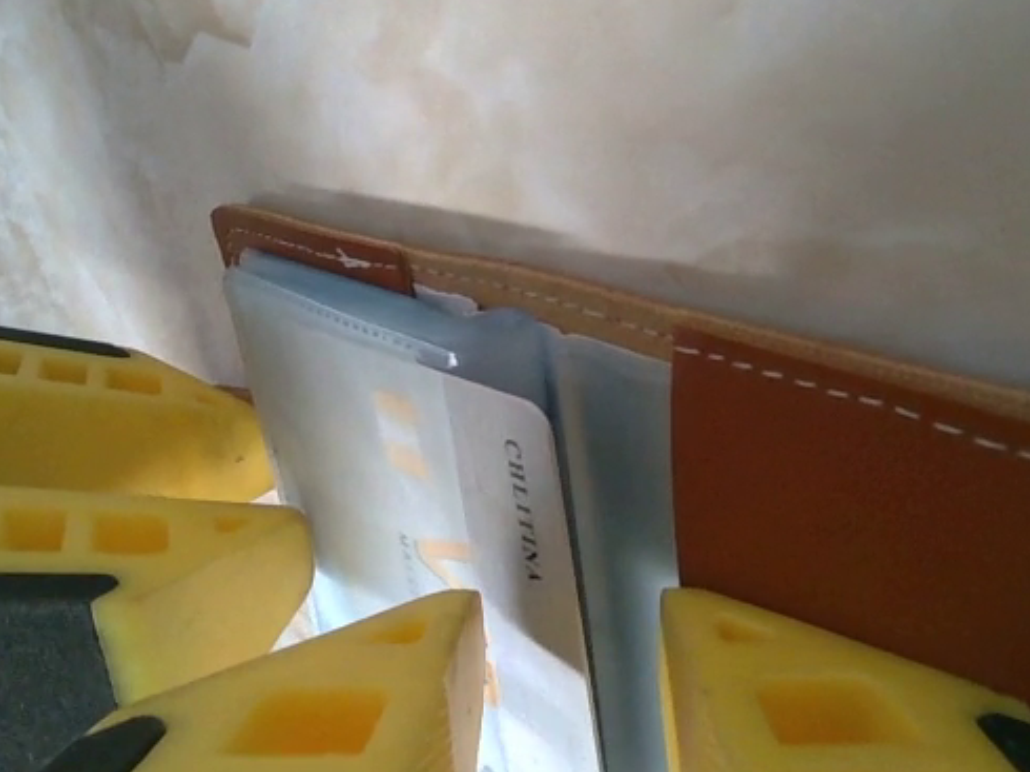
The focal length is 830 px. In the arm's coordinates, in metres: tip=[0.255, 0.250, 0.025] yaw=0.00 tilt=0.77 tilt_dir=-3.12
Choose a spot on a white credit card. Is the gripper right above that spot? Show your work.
White credit card: at (505, 520)
Going straight down, the gripper lands at: (573, 628)
Gap right in the picture ≈ -0.009 m
Gap up in the picture ≈ 0.012 m
Picture right, in the arm's axes = (cos(yaw), sin(yaw)) = (cos(0.00), sin(0.00)) = (1.000, 0.000)
Picture up, in the arm's axes = (-sin(yaw), cos(yaw)) = (0.000, 1.000)
Move = gap right × picture right + gap up × picture up = -0.009 × (1.000, 0.000) + 0.012 × (0.000, 1.000) = (-0.009, 0.012) m
Goal = tip + move = (0.255, 0.250) + (-0.009, 0.012) = (0.246, 0.262) m
Length of the move = √((-0.009)² + 0.012²) = 0.015 m
Lined up (within 0.02 m)? 0.015 < 0.02, so yes
